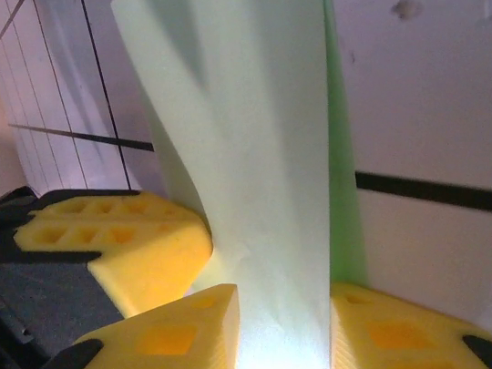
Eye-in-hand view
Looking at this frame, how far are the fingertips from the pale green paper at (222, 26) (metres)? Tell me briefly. The distance from the fingertips to the pale green paper at (222, 26) is 0.074 m.
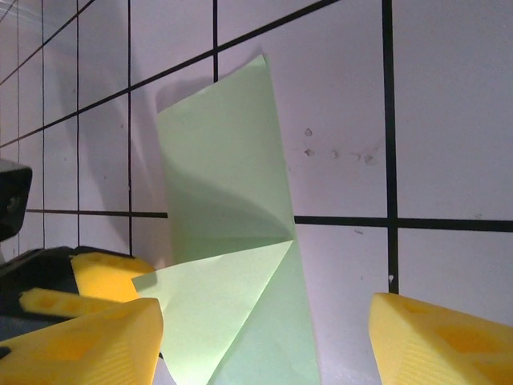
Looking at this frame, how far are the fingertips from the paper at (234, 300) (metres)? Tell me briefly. The distance from the fingertips to the paper at (234, 300) is 0.087 m.
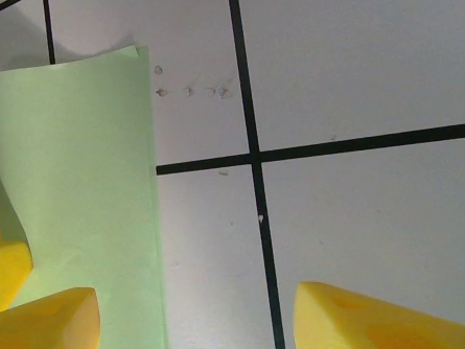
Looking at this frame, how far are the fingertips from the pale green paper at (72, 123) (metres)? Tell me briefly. The distance from the fingertips to the pale green paper at (72, 123) is 0.130 m.
